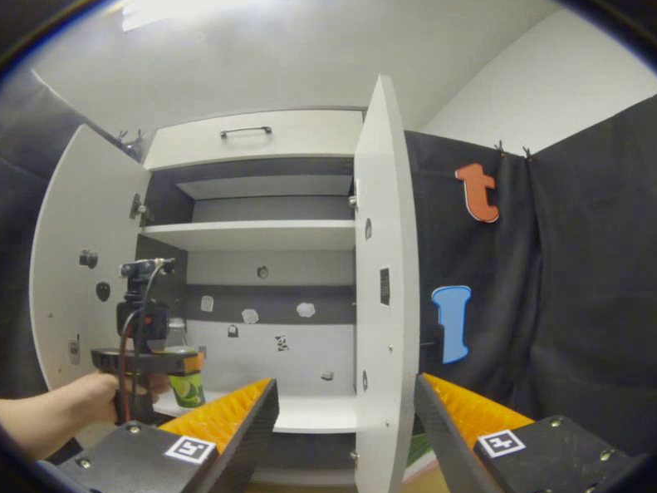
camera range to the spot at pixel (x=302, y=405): 51.7 cm
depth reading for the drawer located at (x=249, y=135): 52.1 cm
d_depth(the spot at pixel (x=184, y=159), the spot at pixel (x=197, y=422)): 41.3 cm
